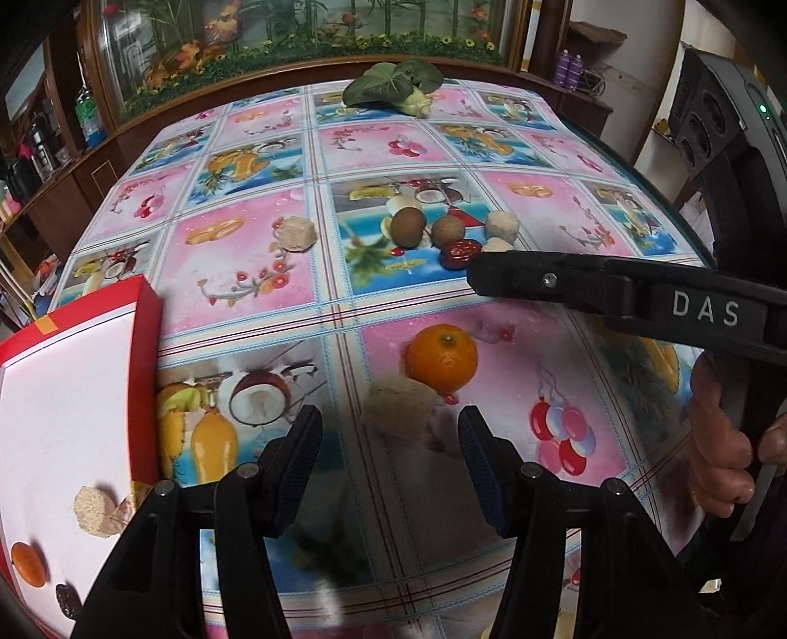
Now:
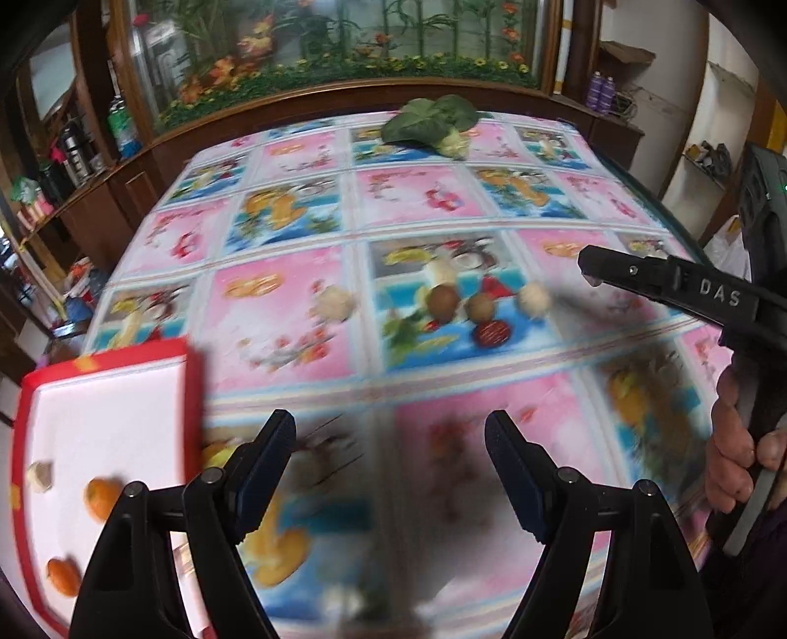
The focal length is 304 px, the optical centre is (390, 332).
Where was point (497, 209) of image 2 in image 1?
[461, 155]
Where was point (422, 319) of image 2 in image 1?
[386, 246]
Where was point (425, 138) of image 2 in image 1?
[388, 98]
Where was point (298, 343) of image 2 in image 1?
[257, 277]
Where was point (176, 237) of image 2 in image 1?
[139, 201]
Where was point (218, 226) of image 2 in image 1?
[181, 186]
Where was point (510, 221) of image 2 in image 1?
[474, 165]
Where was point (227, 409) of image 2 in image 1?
[183, 348]
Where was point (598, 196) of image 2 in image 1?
[564, 152]
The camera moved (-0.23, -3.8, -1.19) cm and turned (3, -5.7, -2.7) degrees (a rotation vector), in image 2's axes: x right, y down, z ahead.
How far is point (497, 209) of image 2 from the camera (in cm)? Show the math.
Same point in image 1: (461, 155)
Lens distortion: too large to triangulate
Estimated depth ≈ 29.0 cm
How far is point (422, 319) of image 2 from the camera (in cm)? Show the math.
Same point in image 1: (386, 246)
Lens distortion: small
Corrected for the turn = (386, 246) rotated by (-3, 5.7, 2.7) degrees = (420, 263)
Shift in y = 263 - 319 = -56 px
Pixels from centre = 263 - 332 = -69 px
Depth = (focal length · move down - pixels from centre · move ahead) / shift = (304 · (-3.8) - (-69) · (-1.19)) / (-56) = (-1155.2 - 82.11) / (-56) = -1237.31 / (-56) = 22.1 cm
